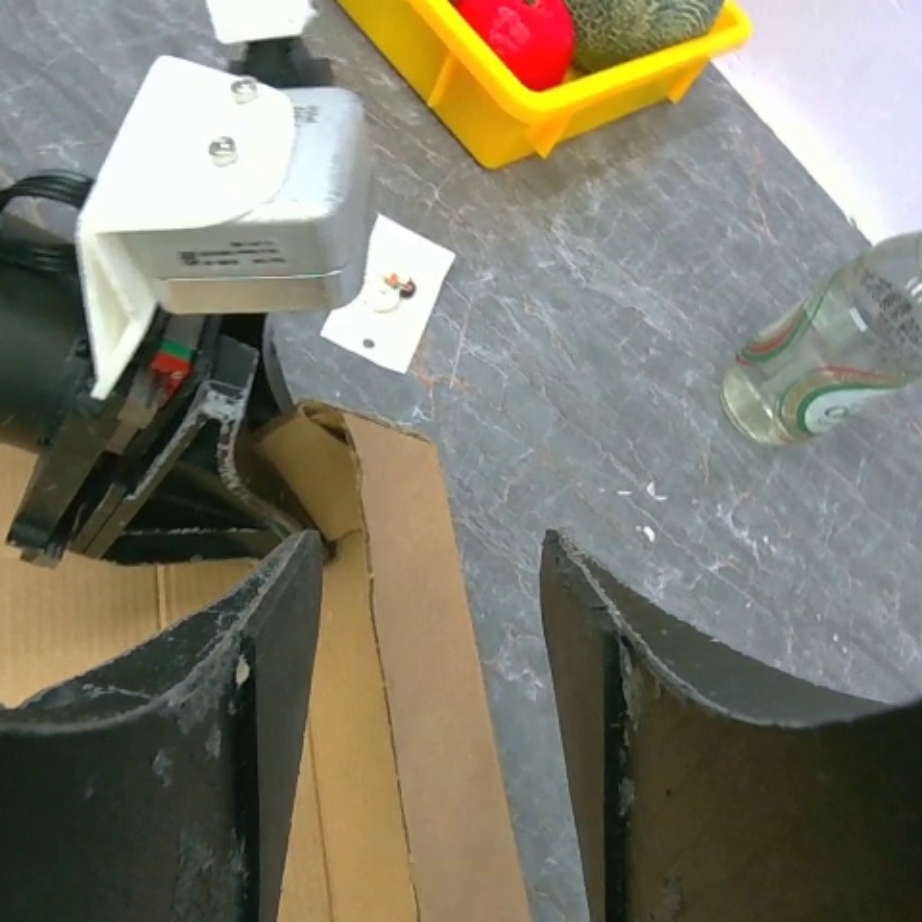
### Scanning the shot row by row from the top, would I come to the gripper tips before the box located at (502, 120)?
No.

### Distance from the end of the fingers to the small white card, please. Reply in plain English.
About 9.4 in from the small white card.

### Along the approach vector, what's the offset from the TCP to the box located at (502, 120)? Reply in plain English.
About 12.8 in along the axis.

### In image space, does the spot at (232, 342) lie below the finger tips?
No.

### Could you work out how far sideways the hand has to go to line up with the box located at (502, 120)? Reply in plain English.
My estimate is 1.6 in right.

